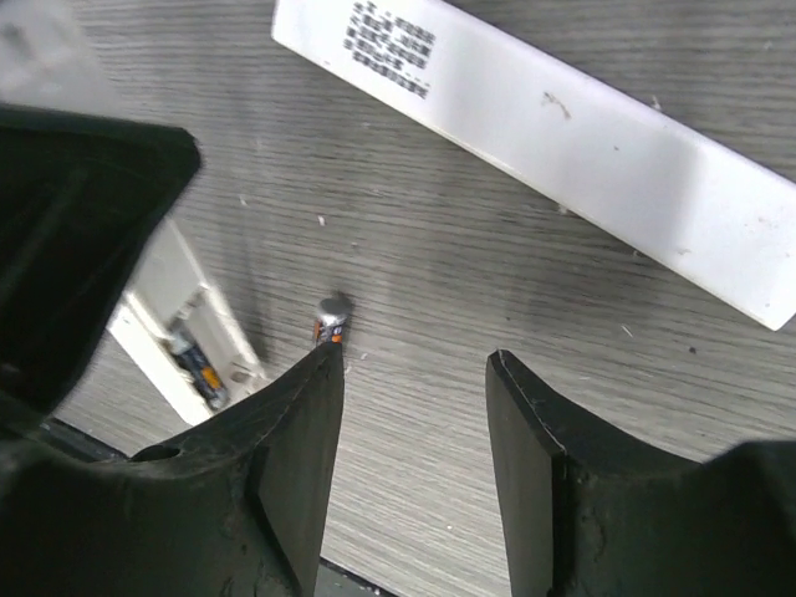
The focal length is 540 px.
Operator question: is the short white strip at column 723, row 220 on the right of the gripper?
A. No B. Yes
Answer:
B
how far till the fingertips are even with the short white strip at column 723, row 220
I need it in centimeters.
Answer:
0.7 cm
